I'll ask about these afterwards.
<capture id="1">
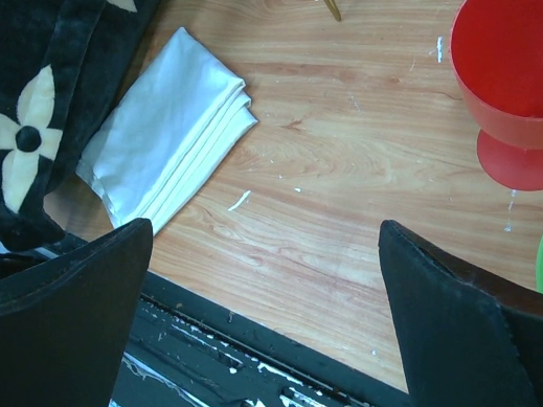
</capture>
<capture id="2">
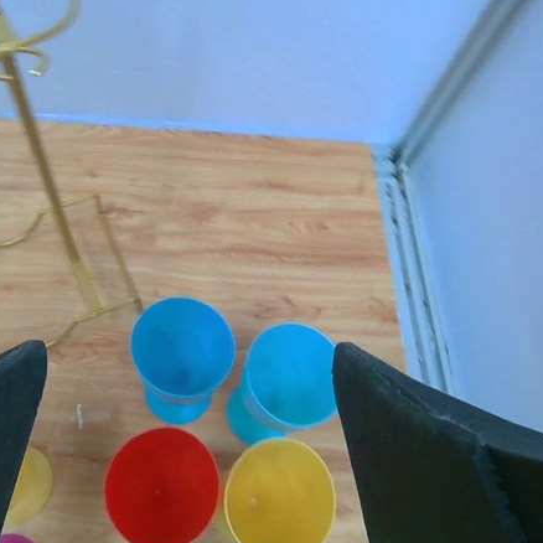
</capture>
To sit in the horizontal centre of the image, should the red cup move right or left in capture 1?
left
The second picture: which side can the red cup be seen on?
left
